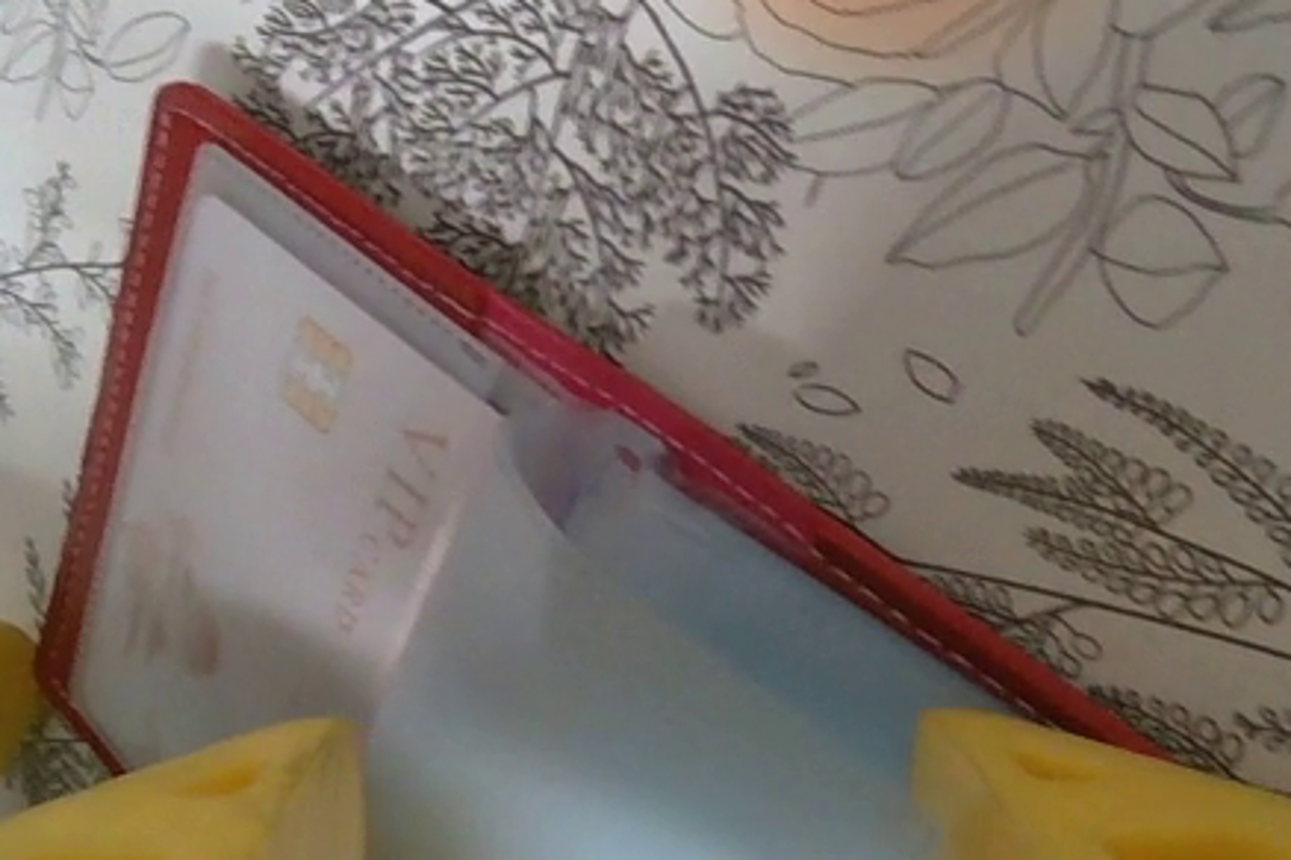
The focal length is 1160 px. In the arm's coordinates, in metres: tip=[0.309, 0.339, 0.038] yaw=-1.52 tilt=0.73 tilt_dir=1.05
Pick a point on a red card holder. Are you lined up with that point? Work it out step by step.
Red card holder: pixel (708, 463)
Spot straight below the gripper: (706, 723)
Offset right in the picture ≈ -0.005 m
Offset up in the picture ≈ 0.021 m
Picture right, in the arm's axes = (cos(yaw), sin(yaw)) = (cos(-1.52), sin(-1.52)) = (0.051, -0.999)
Picture up, in the arm's axes = (-sin(yaw), cos(yaw)) = (0.999, 0.051)
Move = offset right · picture right + offset up · picture up = -0.005 · (0.051, -0.999) + 0.021 · (0.999, 0.051) = (0.021, 0.006) m
Goal = tip + move = (0.309, 0.339) + (0.021, 0.006) = (0.330, 0.345) m
Length of the move = √(0.021² + 0.006²) = 0.022 m
Lined up (within 0.02 m)? 0.022 ≥ 0.02, so no
